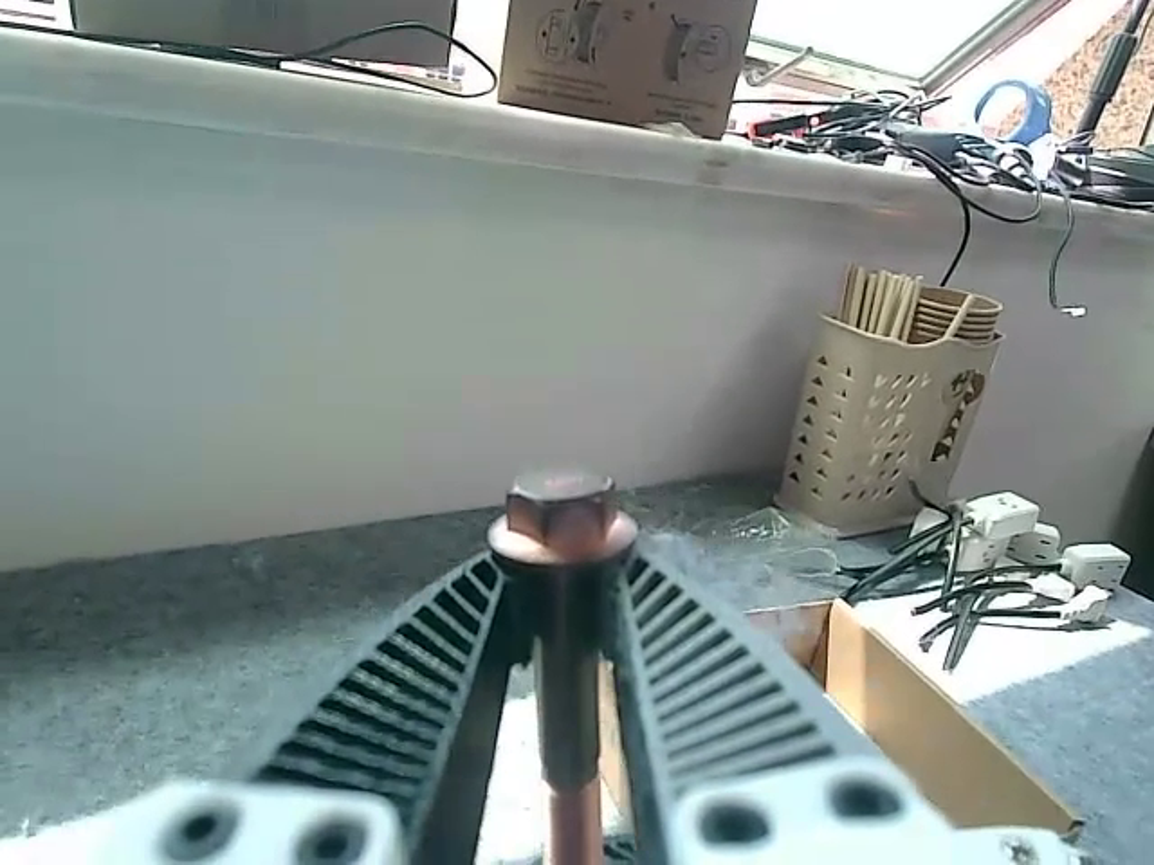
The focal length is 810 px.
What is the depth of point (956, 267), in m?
0.744
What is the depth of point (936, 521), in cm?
64.1
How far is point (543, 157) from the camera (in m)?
0.475
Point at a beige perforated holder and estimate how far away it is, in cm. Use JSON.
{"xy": [888, 409], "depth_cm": 61.9}
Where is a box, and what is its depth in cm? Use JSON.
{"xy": [655, 62], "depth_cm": 53.7}
